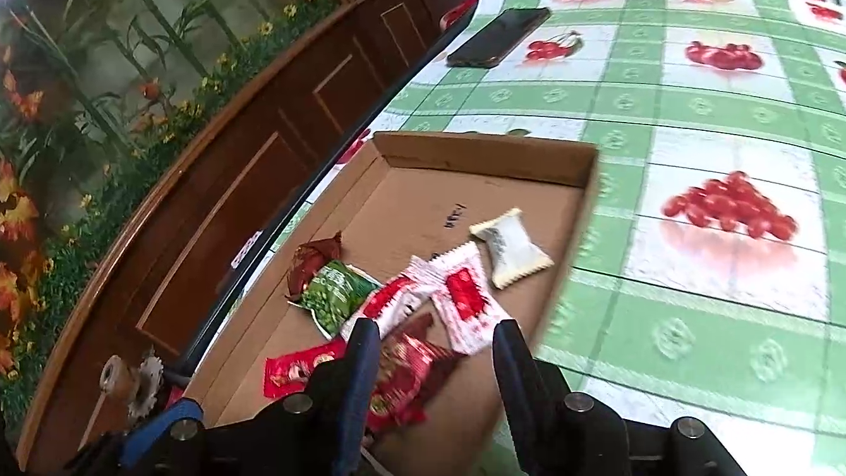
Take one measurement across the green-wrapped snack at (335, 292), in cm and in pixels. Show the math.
Physical size: about 4.3 cm
Opposite edges: (313, 318), (356, 270)
Size in the image = sqrt((356 - 313)^2 + (318 - 270)^2) = 64 px
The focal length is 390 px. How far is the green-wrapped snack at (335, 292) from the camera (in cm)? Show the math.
Depth = focal length * physical size / size in the image = 390 * 4.3 / 64 = 26.2 cm
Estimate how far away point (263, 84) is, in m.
0.984
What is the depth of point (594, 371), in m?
0.177
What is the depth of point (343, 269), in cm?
25.3
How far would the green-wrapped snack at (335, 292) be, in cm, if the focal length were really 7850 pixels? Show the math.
Depth = focal length * physical size / size in the image = 7850 * 4.3 / 64 = 527.4 cm
